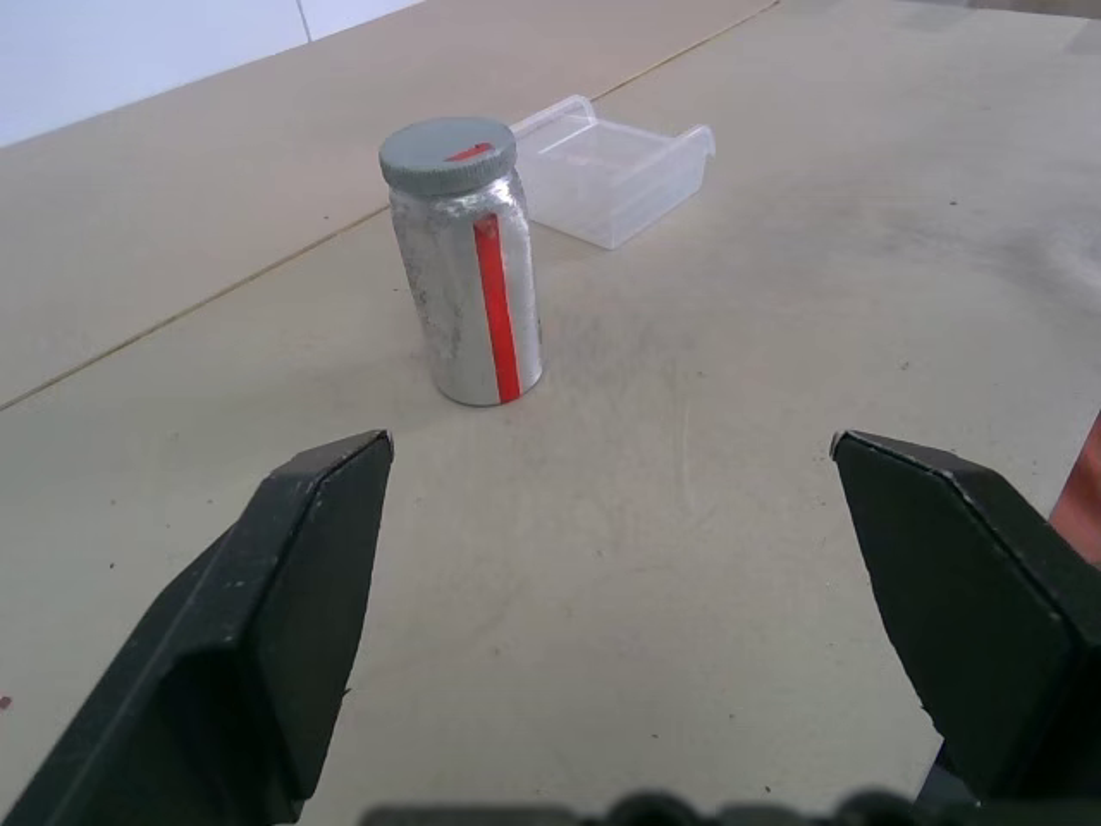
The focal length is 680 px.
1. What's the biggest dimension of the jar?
Around 11.6 centimeters, longest side.
